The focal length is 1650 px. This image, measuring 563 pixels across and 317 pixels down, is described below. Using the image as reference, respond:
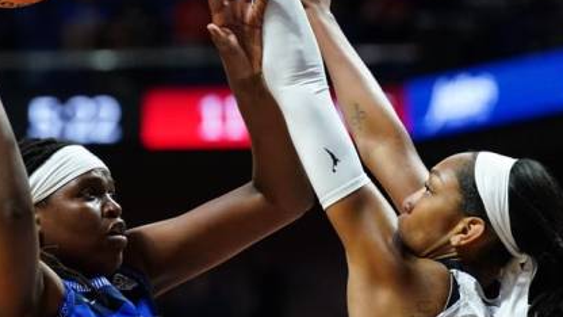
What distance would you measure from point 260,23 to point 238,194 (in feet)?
1.82

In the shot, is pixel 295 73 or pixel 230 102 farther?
pixel 230 102

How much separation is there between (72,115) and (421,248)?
10.8 meters

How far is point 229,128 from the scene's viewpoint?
14382 millimetres

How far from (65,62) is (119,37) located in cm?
82

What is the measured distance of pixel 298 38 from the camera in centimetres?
390

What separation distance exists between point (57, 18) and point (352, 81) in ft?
40.9

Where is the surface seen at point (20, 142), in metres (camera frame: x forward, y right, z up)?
(4.08, -0.64, 0.04)

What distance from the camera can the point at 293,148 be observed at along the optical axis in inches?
171

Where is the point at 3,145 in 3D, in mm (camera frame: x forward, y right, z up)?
(3425, -578, 27)

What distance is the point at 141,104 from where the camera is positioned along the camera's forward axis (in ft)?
47.2

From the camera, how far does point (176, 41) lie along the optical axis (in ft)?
50.2

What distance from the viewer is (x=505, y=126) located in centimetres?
1416

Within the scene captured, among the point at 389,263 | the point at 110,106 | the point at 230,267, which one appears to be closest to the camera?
the point at 389,263

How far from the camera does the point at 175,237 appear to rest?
4.25 metres

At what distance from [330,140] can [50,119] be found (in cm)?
1062

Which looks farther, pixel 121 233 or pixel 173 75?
pixel 173 75

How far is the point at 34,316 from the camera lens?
3.57 m

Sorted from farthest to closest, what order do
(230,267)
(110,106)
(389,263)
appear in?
(230,267) > (110,106) > (389,263)

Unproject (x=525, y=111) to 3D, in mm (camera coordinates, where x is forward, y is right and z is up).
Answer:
(13939, 2061, 394)

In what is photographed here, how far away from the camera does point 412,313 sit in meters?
3.56

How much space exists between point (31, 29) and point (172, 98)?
247 cm

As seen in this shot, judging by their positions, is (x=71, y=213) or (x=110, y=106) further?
(x=110, y=106)
